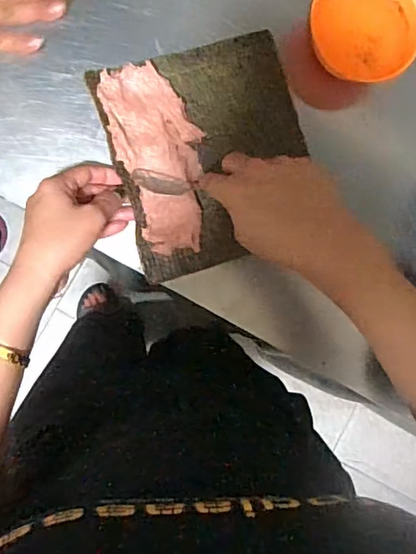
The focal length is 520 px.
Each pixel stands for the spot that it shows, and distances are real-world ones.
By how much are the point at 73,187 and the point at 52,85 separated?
0.110 meters

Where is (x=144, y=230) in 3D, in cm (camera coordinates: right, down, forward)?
(-5.8, -4.5, 47.0)

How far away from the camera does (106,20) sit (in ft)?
1.515

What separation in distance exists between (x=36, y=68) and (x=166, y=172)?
149 mm

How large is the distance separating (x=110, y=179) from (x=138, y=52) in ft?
0.417

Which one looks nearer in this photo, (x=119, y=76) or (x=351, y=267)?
(x=351, y=267)

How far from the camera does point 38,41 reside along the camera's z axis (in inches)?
17.68

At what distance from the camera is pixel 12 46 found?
1.459ft

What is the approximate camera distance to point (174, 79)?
47.6 centimetres

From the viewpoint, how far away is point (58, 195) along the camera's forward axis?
407 mm

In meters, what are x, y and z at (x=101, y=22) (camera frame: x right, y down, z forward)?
(-0.099, -0.238, 0.461)

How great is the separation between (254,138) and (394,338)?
237mm

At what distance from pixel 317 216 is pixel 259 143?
0.160 metres

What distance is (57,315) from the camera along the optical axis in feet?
4.183

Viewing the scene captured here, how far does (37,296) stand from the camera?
37.6 centimetres

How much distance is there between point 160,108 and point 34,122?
11.5cm

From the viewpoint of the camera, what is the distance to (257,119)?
0.489 meters

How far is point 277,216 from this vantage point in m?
0.367

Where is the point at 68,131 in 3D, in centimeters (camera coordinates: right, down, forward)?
(-12.9, -13.6, 46.7)
